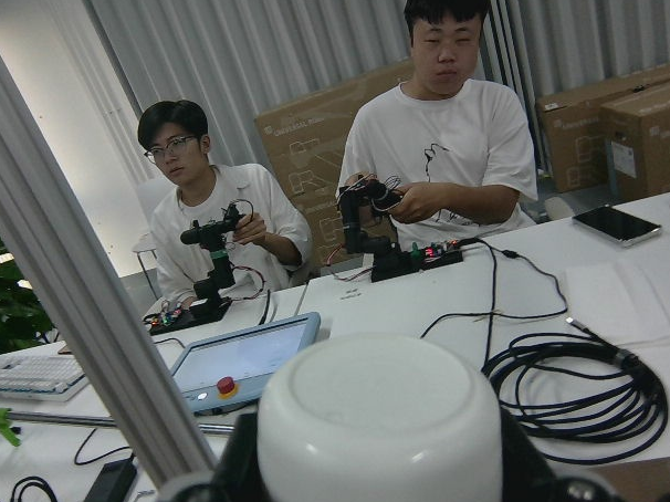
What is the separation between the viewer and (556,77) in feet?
9.719

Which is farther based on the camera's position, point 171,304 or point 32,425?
point 171,304

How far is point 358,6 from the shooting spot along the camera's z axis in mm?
2925

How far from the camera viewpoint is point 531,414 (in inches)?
24.64

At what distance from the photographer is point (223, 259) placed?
1.183 metres

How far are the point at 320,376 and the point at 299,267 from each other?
1415 millimetres

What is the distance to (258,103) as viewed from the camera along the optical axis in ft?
10.495

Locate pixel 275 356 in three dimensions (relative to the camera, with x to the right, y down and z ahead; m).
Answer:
(-0.103, 0.184, 0.896)

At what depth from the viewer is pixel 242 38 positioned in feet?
10.032

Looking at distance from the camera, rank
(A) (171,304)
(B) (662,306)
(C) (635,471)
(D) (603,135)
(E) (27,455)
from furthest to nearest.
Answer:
(D) (603,135)
(A) (171,304)
(E) (27,455)
(B) (662,306)
(C) (635,471)

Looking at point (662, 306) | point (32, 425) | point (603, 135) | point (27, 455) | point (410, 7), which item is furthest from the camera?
point (603, 135)

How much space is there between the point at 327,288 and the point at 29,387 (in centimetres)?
68.1

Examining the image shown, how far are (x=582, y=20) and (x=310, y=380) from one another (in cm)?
329.5

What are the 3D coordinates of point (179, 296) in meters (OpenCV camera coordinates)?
(-0.470, 0.139, 1.556)

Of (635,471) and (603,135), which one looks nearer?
(635,471)

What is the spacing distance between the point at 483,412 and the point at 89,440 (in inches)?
37.90

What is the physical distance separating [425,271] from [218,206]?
0.710 m

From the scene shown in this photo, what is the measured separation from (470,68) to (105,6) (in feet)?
8.816

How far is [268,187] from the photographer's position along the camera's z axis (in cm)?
156.3

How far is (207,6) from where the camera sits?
3014 millimetres

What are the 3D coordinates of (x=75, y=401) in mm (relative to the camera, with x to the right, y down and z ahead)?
(-524, 306, 1039)

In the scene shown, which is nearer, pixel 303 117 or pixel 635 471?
pixel 635 471

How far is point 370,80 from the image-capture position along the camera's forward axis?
105.27 inches
